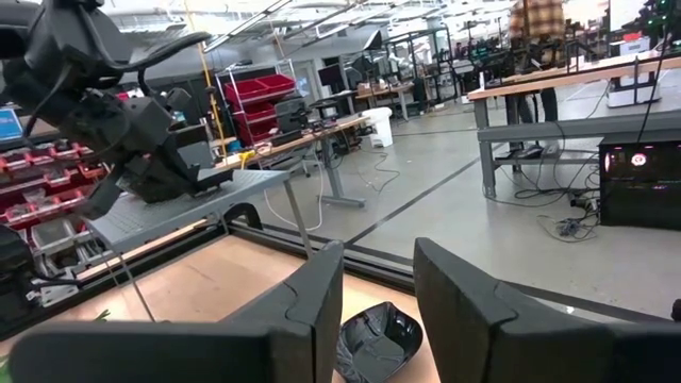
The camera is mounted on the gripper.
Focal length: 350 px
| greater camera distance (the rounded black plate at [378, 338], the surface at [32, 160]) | The surface at [32, 160] |
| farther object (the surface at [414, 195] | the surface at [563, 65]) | The surface at [414, 195] |
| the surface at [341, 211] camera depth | 3.20 meters |
